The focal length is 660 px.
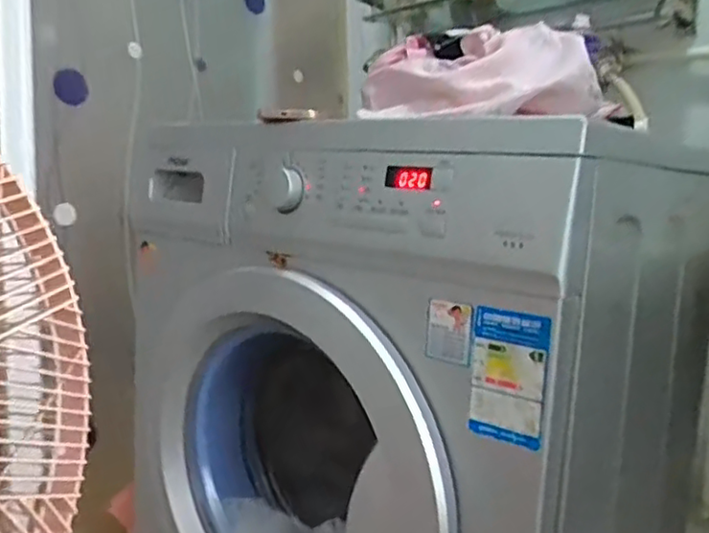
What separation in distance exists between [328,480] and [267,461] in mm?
85

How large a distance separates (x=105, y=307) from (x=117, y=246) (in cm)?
10.0

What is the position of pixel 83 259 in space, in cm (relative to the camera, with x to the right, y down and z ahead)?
(-43.0, -1.1, 105.2)

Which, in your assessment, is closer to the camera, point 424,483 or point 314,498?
point 424,483

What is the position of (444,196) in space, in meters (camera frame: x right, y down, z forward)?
(0.074, -0.058, 0.549)

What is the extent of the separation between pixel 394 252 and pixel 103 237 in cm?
63.7

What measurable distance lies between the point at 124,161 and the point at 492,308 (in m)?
0.747

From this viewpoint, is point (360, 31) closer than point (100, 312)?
No

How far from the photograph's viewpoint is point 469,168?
53.7 cm

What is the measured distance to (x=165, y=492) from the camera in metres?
0.829

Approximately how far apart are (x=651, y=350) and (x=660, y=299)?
0.208 ft

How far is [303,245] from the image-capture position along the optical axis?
0.667m

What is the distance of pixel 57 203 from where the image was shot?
101.7 cm

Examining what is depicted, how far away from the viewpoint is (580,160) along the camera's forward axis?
48.7 cm

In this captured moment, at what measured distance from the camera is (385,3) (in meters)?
1.340

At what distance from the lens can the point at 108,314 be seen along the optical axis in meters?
1.072

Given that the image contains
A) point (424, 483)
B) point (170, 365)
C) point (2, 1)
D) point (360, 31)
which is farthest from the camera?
point (360, 31)

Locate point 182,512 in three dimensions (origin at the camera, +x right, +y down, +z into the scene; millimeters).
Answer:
(-210, 300, 807)

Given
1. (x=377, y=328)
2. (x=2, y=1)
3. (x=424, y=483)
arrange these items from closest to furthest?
(x=424, y=483) → (x=377, y=328) → (x=2, y=1)

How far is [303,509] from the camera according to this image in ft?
2.881

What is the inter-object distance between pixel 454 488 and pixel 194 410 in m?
0.373

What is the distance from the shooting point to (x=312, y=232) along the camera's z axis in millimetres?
657

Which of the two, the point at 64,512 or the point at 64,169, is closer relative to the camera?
the point at 64,512
